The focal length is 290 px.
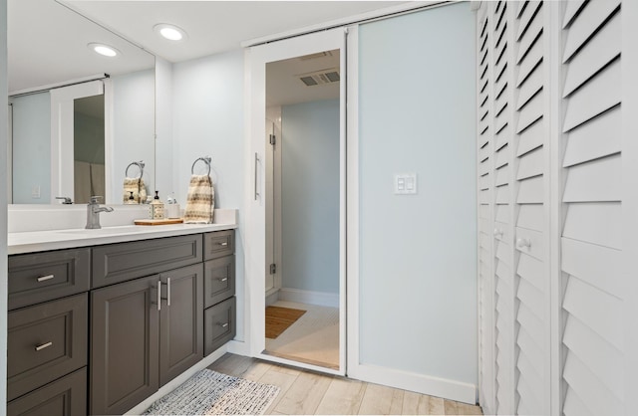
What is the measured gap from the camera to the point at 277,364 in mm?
1950

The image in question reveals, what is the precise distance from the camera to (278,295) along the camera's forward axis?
10.6ft

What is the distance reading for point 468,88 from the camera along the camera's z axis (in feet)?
5.04

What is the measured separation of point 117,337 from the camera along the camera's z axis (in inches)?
50.2

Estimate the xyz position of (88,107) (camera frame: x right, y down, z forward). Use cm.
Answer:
(-138, -60, 174)

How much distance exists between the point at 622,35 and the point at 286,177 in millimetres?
2929

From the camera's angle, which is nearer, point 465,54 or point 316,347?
point 465,54

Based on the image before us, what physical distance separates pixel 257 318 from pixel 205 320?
0.36 meters

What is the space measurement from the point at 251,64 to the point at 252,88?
16 centimetres

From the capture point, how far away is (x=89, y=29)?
1738mm

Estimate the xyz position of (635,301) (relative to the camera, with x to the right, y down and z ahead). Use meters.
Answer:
(0.38, 0.11, 0.35)

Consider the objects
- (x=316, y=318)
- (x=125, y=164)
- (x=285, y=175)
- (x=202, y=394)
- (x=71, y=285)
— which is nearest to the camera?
(x=71, y=285)

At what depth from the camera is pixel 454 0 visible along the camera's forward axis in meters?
1.52

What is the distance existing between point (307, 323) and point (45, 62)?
2502 mm

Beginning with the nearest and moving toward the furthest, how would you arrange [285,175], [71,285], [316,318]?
[71,285] < [316,318] < [285,175]

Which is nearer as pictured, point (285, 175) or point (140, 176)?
point (140, 176)

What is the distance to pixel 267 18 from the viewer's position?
68.4 inches

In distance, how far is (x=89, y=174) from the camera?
1744mm

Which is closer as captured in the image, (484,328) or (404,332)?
(484,328)

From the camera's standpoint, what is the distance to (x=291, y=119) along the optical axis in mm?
3148

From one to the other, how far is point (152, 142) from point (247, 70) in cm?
88

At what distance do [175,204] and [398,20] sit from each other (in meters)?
1.98

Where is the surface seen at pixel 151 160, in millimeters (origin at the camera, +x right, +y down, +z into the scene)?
(-1224, -345, 2113)
